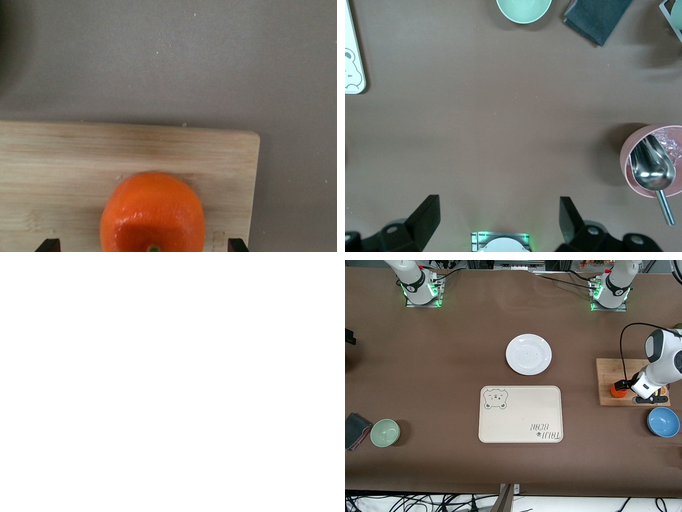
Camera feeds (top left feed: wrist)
forward reach from the fingertips to the orange located at (154, 227)	1.0 centimetres
the cutting board located at (73, 171) horizontal offset from tool tip	left by 6.0 centimetres
lens-to-cutting board located at (73, 171) distance	22.3 centimetres
horizontal and vertical gripper correction for the orange located at (154, 227)	right by 0.5 centimetres, up by 0.6 centimetres
the cutting board located at (73, 171) vertical misalignment, end effector frame	up by 3.0 centimetres
